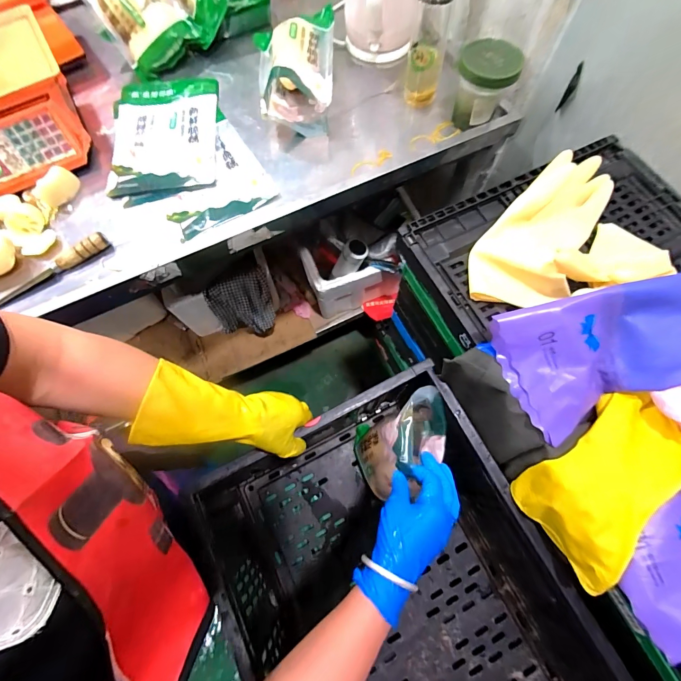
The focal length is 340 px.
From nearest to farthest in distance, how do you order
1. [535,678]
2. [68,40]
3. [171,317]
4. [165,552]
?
[165,552], [535,678], [68,40], [171,317]

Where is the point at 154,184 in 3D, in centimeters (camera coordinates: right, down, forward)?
(-33.9, -28.4, 61.5)

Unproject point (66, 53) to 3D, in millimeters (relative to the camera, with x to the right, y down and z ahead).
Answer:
(-574, -601, 707)

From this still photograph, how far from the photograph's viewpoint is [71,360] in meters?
0.305

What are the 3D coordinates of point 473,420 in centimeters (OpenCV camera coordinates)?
(18.3, 11.1, 46.6)

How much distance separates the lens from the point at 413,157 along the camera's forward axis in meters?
0.609

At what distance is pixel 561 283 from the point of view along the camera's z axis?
1.362 feet

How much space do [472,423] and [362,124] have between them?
60.9 cm

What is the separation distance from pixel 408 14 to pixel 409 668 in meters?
1.150

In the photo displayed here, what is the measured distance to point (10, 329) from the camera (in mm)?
269

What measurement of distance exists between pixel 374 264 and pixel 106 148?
65.0cm

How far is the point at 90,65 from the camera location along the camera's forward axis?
28.57 inches

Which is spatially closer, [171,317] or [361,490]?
[361,490]

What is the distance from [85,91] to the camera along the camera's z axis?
28.27 inches

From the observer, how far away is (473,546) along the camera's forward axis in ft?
1.984

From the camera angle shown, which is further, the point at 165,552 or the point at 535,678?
the point at 535,678

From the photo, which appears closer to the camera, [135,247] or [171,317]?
[135,247]

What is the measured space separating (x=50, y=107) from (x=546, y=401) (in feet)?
2.879

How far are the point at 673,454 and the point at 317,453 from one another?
0.512 m

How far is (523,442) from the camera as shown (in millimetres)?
403

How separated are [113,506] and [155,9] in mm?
907

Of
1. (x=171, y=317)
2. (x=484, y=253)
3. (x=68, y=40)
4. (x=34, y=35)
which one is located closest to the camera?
(x=484, y=253)

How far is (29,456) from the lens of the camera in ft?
0.656
